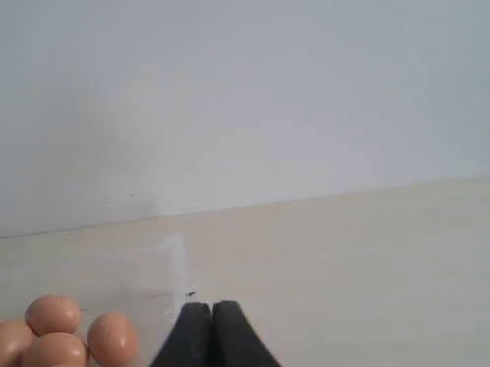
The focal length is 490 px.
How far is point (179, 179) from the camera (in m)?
0.696
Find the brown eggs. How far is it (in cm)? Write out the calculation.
Location: (39, 365)
Edge pixels: (21, 364), (83, 344)
Apparent size = √((83 − 21)² + (364 − 344)²) = 65 px
Actual size ≈ 5.6 cm
Depth = focal length × actual size ÷ apparent size = 490 × 5.6 ÷ 65 = 42.2 cm
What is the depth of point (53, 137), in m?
0.661
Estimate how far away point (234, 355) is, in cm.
9.0
